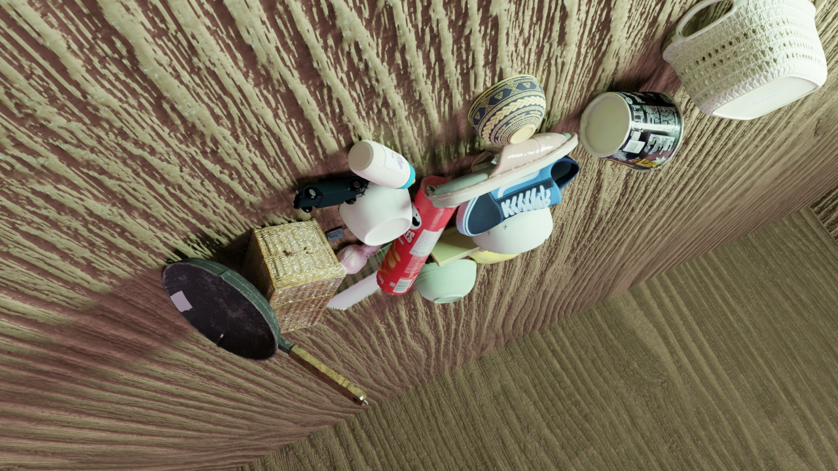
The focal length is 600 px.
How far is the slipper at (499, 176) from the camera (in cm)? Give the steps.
Opposite edges: (429, 199), (575, 134)
Actual size across the view ≈ 24.7 cm
Size in the image = sqrt((575 - 429)^2 + (199 - 134)^2) = 160 px
Depth = focal length * actual size / size in the image = 600 * 24.7 / 160 = 92.6 cm
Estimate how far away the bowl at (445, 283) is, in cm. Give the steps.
Opposite edges: (415, 285), (476, 278)
Actual size across the view ≈ 13.9 cm
Size in the image = sqrt((476 - 415)^2 + (285 - 278)^2) = 61 px
Depth = focal length * actual size / size in the image = 600 * 13.9 / 61 = 136.7 cm
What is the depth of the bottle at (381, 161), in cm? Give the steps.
Opposite edges: (349, 150), (414, 180)
Actual size across the view ≈ 10.2 cm
Size in the image = sqrt((414 - 349)^2 + (180 - 150)^2) = 72 px
Depth = focal length * actual size / size in the image = 600 * 10.2 / 72 = 85.0 cm
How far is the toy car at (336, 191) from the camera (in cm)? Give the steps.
Opposite edges: (294, 198), (369, 183)
Actual size across the view ≈ 10.8 cm
Size in the image = sqrt((369 - 294)^2 + (198 - 183)^2) = 76 px
Depth = focal length * actual size / size in the image = 600 * 10.8 / 76 = 85.3 cm
